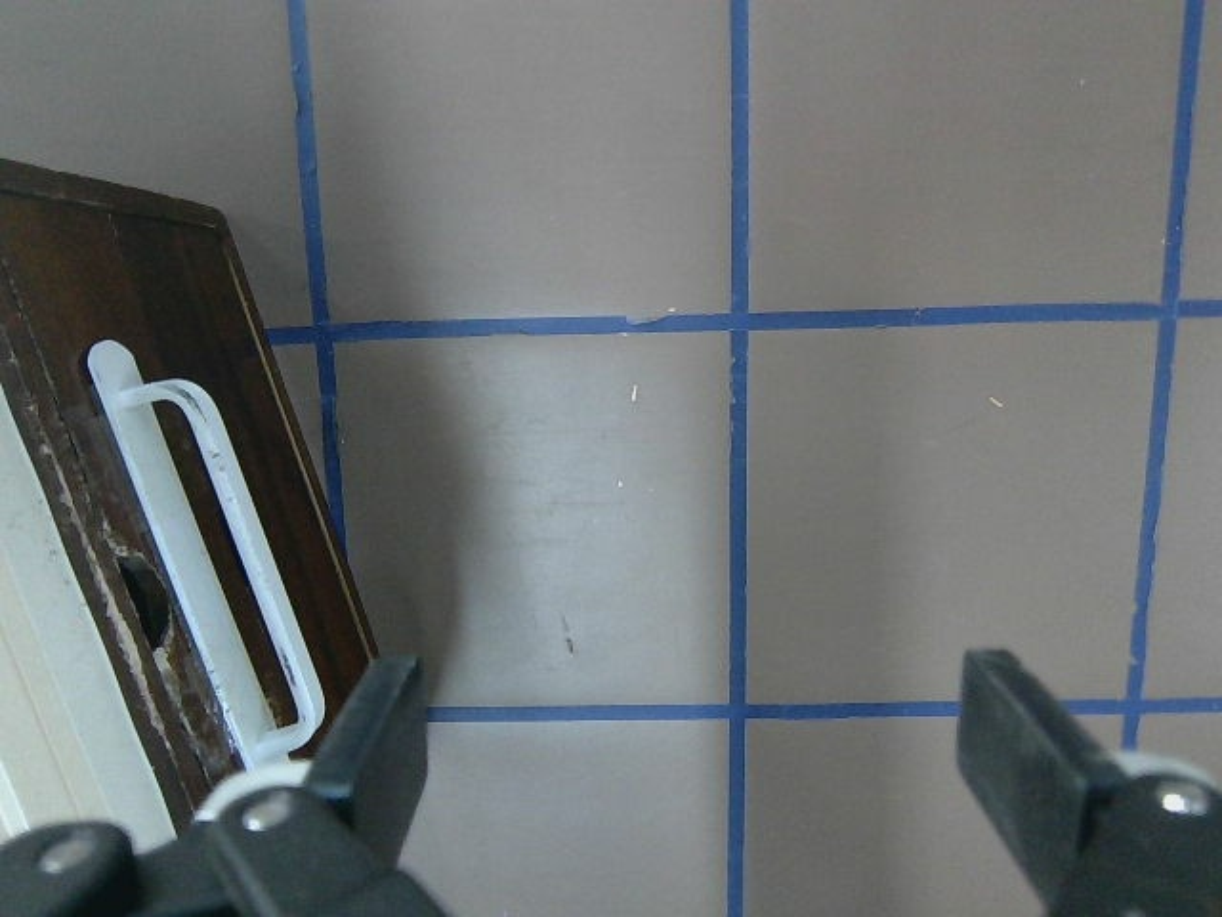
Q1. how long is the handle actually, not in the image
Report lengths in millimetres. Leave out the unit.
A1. 162

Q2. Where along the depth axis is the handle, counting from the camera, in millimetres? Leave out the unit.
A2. 351

